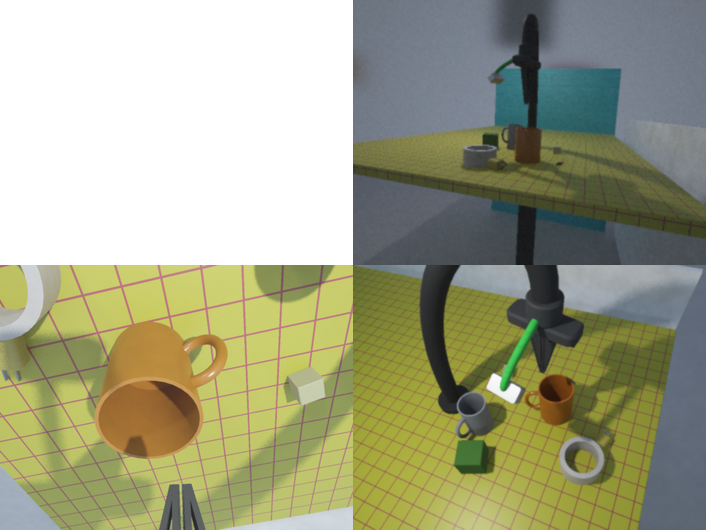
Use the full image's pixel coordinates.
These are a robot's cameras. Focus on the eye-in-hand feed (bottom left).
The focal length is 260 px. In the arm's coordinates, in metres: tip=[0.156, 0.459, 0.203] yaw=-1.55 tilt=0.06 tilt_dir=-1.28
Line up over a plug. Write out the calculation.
Plug: at (13, 356)
Going straight down, the gripper lands at: (165, 337)
Offset right in the image ≈ -0.147 m
Offset up in the image ≈ 0.001 m
Image right, in the arm's axes = (cos(yaw), sin(yaw)) = (cos(-1.55), sin(-1.55)) = (0.021, -1.000)
Image up, in the arm's axes = (-sin(yaw), cos(yaw)) = (1.000, 0.021)
Move = offset right × image right + offset up × image up = -0.147 × (0.021, -1.000) + 0.001 × (1.000, 0.021) = (-0.002, 0.147) m
New position = tip + move = (0.156, 0.459) + (-0.002, 0.147) = (0.154, 0.606) m
Distance to move = √((-0.002)² + 0.147²) = 0.147 m
Lined up before moving (within 0.02 m)? 0.147 ≥ 0.02, so no
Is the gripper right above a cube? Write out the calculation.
Cube: at (306, 385)
Going straight down, the gripper lands at: (165, 337)
Offset right in the image ≈ 0.158 m
Offset up in the image ≈ -0.057 m
Image right, in the arm's axes = (cos(yaw), sin(yaw)) = (cos(-1.55), sin(-1.55)) = (0.021, -1.000)
Image up, in the arm's axes = (-sin(yaw), cos(yaw)) = (1.000, 0.021)
Move = offset right × image right + offset up × image up = 0.158 × (0.021, -1.000) + (-0.057) × (1.000, 0.021) = (-0.054, -0.159) m
New position = tip + move = (0.156, 0.459) + (-0.054, -0.159) = (0.102, 0.300) m
Distance to move = √((-0.054)² + (-0.159)²) = 0.168 m
Lined up (within 0.02 m)? 0.168 ≥ 0.02, so no
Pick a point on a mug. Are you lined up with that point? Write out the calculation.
Mug: at (154, 404)
Going straight down, the gripper lands at: (165, 337)
Offset right in the image ≈ -0.017 m
Offset up in the image ≈ -0.065 m
Image right, in the arm's axes = (cos(yaw), sin(yaw)) = (cos(-1.55), sin(-1.55)) = (0.021, -1.000)
Image up, in the arm's axes = (-sin(yaw), cos(yaw)) = (1.000, 0.021)
Move = offset right × image right + offset up × image up = -0.017 × (0.021, -1.000) + (-0.065) × (1.000, 0.021) = (-0.065, 0.016) m
New position = tip + move = (0.156, 0.459) + (-0.065, 0.016) = (0.091, 0.475) m
Distance to move = √((-0.065)² + 0.016²) = 0.067 m
Lined up (within 0.02 m)? 0.067 ≥ 0.02, so no
